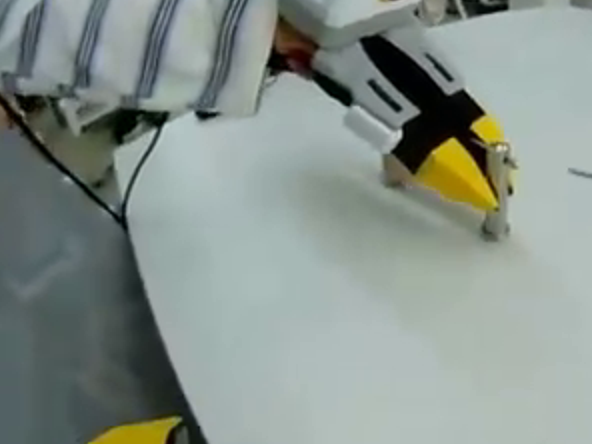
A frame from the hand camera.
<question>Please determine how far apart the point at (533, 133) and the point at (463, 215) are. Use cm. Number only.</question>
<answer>14.6</answer>
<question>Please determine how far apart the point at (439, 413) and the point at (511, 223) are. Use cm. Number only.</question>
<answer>14.4</answer>
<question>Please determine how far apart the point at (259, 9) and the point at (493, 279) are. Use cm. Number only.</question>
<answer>21.9</answer>
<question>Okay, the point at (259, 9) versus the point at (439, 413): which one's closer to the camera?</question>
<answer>point at (439, 413)</answer>
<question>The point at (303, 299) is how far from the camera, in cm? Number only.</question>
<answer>24.9</answer>
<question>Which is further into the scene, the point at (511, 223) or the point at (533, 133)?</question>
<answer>point at (533, 133)</answer>
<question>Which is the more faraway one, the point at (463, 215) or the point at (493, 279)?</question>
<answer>point at (463, 215)</answer>
